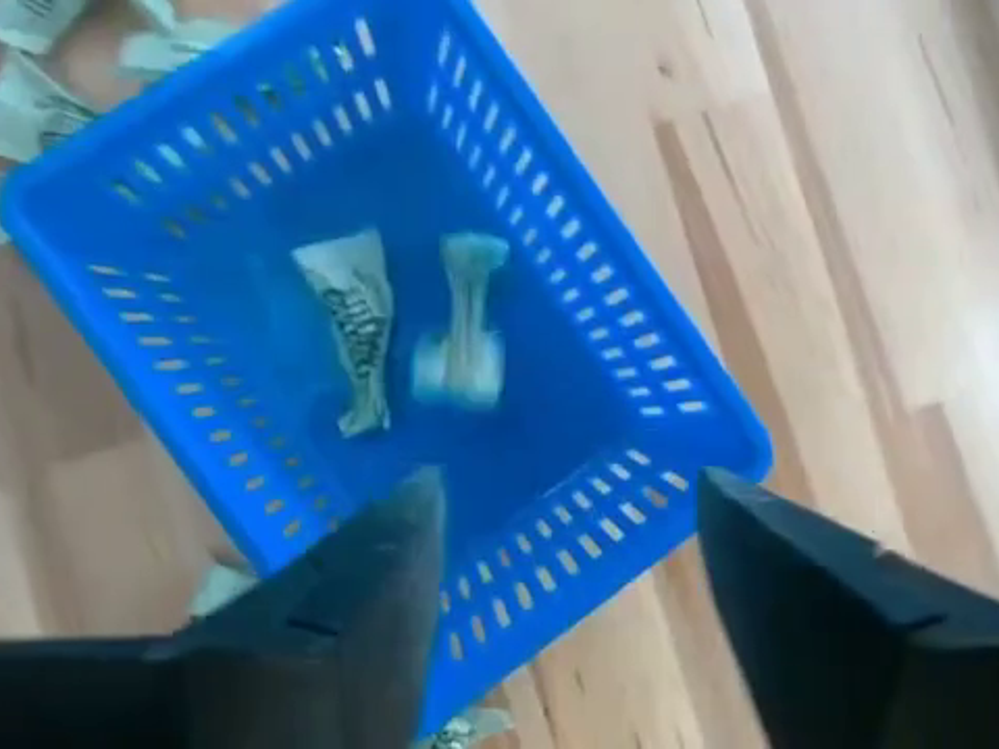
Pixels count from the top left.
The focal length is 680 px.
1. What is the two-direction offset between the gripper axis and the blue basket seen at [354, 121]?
5.8 centimeters left; 5.6 centimeters up
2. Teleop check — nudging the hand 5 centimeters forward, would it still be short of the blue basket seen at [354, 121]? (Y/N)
Y
